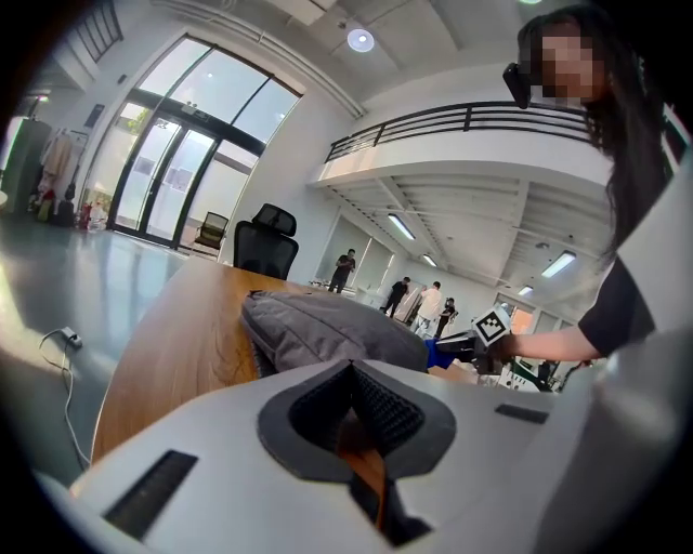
Where in the image can you see the backpack? Write "null" for anything that's not in the picture.
(324,331)

Which one is deeper in the image, the spot at (360,185) or the spot at (224,286)?
the spot at (360,185)

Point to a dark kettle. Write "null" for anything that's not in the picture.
null

The spot at (344,272) vs the spot at (208,209): is the first one nearer the camera? (Y/N)
N

